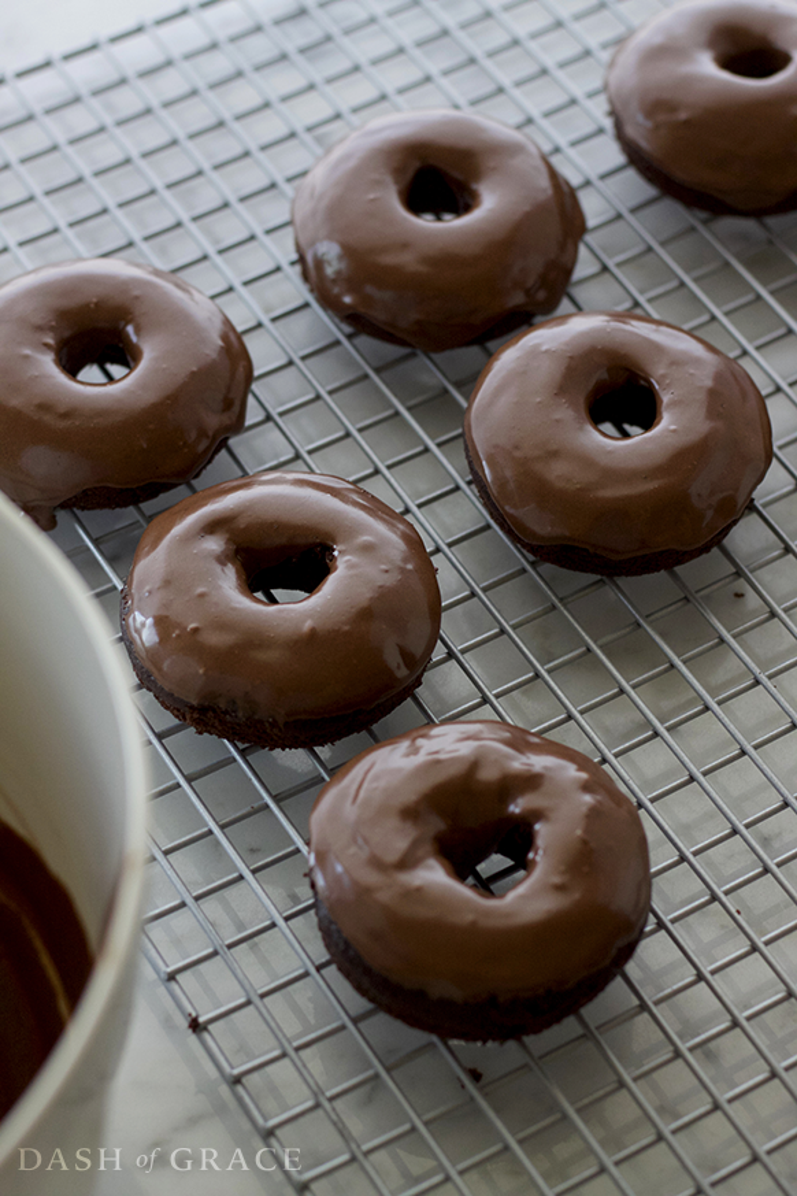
The 3D distance between the chocolate glazed donut at [430, 859] and point [581, 930] comes to 3.8 cm.
The chocolate glazed donut at [430, 859] sits 41.3 cm from the camera.
The vector from point [553, 419] to point [114, 440] has a length of 11.8 cm.
